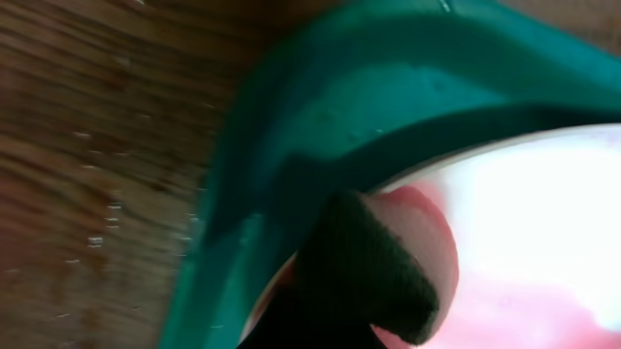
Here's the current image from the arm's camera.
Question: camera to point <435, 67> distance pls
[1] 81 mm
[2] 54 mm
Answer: 1

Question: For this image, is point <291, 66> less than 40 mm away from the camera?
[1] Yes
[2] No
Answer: 2

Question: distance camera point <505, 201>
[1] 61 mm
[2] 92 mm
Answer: 2

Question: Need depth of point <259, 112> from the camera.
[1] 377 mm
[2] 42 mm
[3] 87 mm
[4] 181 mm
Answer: 3

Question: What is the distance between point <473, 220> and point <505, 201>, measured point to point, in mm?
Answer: 11 mm

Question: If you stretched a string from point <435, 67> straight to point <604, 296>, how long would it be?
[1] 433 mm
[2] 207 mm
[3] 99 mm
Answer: 3

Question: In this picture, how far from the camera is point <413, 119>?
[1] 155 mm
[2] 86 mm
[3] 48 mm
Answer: 2

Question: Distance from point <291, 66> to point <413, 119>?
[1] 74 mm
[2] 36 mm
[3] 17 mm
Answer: 2

